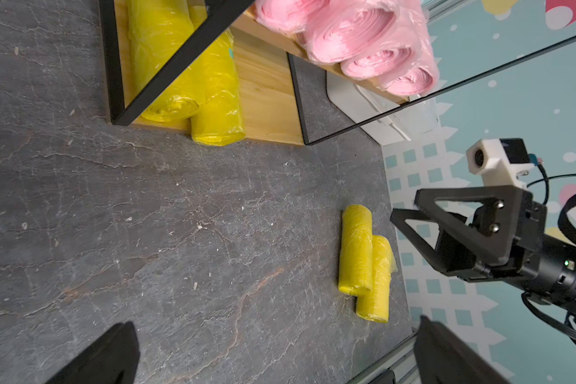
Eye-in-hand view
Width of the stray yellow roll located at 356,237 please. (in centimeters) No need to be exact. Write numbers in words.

Five centimetres.

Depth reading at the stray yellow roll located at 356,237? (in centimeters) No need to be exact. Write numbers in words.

Forty-six centimetres.

